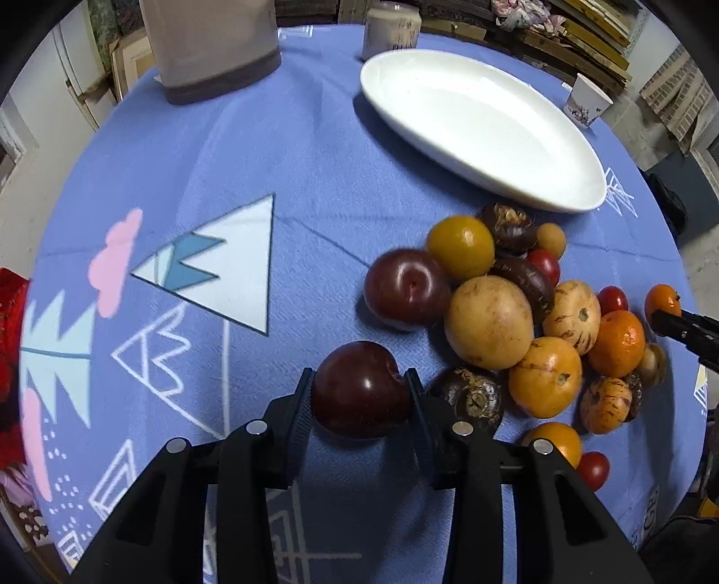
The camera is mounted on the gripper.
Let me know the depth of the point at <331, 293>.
5.7 in
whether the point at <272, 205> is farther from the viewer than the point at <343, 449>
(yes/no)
Yes
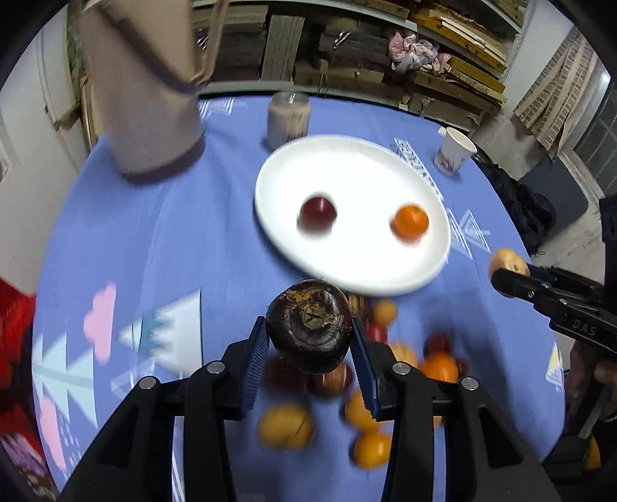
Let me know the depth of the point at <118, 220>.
9.5 in
